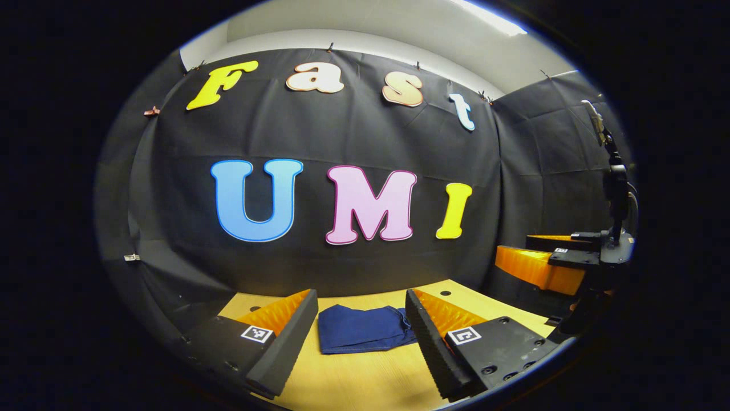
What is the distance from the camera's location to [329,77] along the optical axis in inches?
21.40

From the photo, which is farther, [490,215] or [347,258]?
[490,215]

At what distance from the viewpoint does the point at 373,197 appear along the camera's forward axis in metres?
0.648

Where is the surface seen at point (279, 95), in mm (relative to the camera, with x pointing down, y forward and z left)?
(-475, 488, 310)

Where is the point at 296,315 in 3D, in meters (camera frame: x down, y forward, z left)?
(0.075, 0.090, 0.042)

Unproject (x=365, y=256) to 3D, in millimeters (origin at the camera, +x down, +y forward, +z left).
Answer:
(198, 666, -6)

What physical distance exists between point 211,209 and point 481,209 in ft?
4.040

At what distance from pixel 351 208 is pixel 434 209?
1.229 feet

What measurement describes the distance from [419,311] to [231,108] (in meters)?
0.786

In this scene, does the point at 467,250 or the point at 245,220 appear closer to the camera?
the point at 245,220

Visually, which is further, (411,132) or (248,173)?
(411,132)

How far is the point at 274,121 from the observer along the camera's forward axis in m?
0.499

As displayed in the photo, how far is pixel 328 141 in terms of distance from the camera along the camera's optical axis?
57.4cm

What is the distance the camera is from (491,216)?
875 mm

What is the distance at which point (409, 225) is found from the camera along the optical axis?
71.3 cm

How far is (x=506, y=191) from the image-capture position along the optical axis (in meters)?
0.819

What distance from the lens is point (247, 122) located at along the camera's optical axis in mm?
464

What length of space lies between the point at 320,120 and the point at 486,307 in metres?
1.079

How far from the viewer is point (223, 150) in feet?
1.455

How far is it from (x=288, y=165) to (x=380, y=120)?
40.1 centimetres

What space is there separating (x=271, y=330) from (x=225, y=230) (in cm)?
57.9
